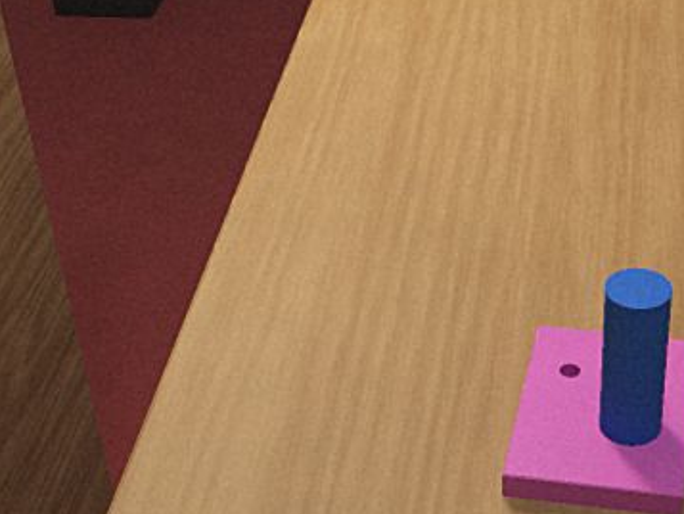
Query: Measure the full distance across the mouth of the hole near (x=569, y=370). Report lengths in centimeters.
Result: 0.7 cm.
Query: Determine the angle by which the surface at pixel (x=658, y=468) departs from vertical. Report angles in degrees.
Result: 90°.
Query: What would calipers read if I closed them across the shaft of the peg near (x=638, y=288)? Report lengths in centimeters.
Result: 1.9 cm.
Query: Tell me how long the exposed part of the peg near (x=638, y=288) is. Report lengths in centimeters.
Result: 5.1 cm.
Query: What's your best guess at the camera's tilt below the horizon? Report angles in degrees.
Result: 36°.
